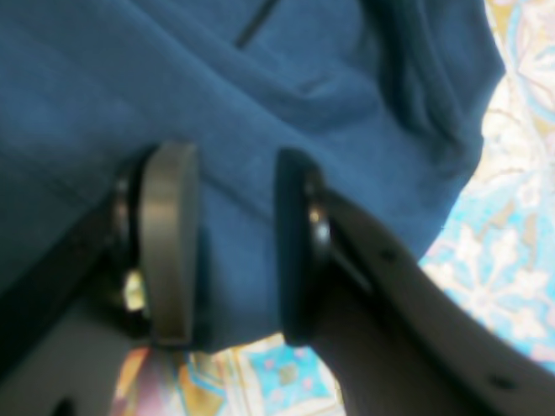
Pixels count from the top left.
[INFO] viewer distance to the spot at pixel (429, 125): 7.1 in
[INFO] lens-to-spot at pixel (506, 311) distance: 8.3 in
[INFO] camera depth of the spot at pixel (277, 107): 6.5 in
